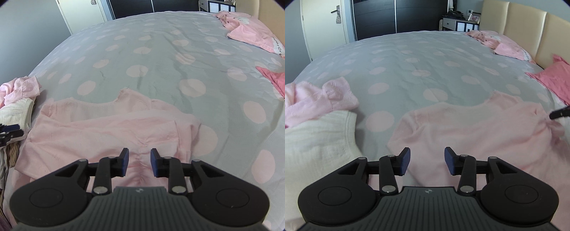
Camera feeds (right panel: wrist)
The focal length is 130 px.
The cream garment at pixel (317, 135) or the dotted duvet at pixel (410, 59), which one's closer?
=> The cream garment
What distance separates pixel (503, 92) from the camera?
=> 0.431m
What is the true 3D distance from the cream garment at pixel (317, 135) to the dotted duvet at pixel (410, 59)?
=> 0.543m
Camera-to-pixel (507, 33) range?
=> 1.003m
